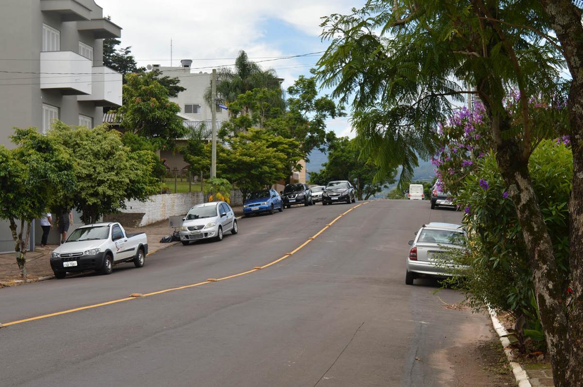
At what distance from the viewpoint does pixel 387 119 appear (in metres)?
7.28

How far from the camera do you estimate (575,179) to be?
5352mm

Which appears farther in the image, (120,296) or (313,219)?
(313,219)

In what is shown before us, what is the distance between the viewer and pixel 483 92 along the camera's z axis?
7102 mm

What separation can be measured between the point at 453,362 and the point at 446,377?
860 mm

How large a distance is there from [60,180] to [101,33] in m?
16.9

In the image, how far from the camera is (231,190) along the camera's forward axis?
5144 cm

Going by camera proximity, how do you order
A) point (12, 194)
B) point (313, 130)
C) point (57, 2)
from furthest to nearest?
1. point (313, 130)
2. point (57, 2)
3. point (12, 194)

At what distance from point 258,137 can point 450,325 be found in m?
37.3

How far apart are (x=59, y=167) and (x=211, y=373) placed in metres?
13.9

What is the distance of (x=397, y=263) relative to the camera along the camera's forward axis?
2175cm

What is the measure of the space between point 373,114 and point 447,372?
333cm

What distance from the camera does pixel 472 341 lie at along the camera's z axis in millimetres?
10047

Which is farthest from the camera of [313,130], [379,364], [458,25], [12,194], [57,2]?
[313,130]

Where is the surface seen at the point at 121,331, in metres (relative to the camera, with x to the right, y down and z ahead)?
(-2.50, 2.02, 9.47)

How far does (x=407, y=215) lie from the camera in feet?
122

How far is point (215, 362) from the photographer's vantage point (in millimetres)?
7781

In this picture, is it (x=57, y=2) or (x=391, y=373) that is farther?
(x=57, y=2)

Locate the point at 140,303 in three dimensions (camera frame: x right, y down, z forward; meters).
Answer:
(-2.88, 2.11, 12.33)

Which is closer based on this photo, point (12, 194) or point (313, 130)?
point (12, 194)

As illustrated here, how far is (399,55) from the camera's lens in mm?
7059

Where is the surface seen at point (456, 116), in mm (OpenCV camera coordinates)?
(2432, -1139, 9516)

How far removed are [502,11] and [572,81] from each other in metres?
2.07
